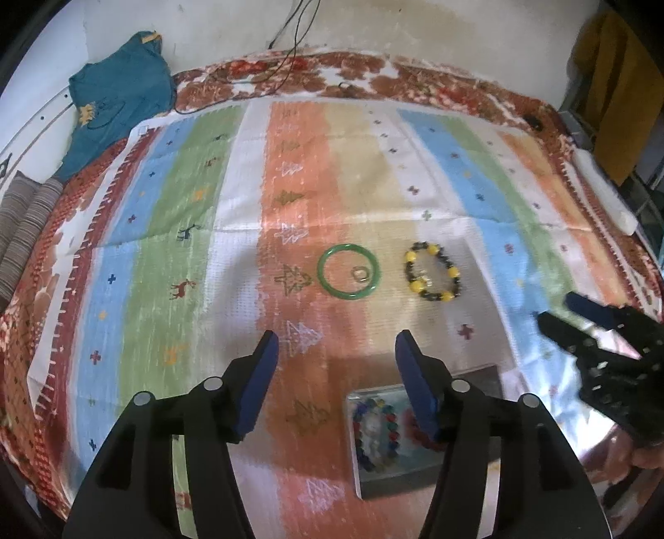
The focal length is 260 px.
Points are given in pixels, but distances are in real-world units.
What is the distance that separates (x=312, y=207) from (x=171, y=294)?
0.218 metres

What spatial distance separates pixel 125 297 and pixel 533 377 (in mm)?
544

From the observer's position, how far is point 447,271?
12.18 inches

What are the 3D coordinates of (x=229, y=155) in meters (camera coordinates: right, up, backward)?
(-0.191, 0.210, -0.390)

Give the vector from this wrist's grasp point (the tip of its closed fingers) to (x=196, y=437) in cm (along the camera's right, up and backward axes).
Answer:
(-3.7, -0.9, 8.0)

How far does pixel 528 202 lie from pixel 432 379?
548mm

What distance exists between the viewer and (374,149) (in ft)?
1.411

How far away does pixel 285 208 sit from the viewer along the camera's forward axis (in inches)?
13.37

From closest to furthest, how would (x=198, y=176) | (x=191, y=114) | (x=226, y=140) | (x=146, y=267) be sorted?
1. (x=146, y=267)
2. (x=198, y=176)
3. (x=226, y=140)
4. (x=191, y=114)

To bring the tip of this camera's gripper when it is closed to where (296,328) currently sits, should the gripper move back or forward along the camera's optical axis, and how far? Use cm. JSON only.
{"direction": "forward", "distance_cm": 12.7}

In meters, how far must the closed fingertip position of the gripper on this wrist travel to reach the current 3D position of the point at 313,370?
0.126

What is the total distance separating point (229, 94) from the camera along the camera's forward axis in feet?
1.759

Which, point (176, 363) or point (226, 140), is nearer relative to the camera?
point (176, 363)

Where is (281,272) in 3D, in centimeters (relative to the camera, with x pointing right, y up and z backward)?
(-6.4, 0.1, -29.0)

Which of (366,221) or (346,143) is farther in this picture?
(346,143)

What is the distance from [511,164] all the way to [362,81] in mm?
487

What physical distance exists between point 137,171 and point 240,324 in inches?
16.59

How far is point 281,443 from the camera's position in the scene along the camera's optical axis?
0.193 m

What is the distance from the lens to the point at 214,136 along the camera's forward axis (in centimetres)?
42.2

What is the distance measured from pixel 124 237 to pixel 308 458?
395mm

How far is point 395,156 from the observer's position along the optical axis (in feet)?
1.390

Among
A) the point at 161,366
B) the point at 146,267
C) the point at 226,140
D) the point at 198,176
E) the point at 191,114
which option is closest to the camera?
the point at 161,366

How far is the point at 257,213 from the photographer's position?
330 mm

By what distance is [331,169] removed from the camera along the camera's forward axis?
1.274ft

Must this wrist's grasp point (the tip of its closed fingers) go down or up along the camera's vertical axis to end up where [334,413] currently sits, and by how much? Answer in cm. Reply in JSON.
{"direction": "down", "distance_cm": 9.9}

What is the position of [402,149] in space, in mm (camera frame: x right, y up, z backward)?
(127, 238, -438)

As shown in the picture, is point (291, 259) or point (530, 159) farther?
point (530, 159)
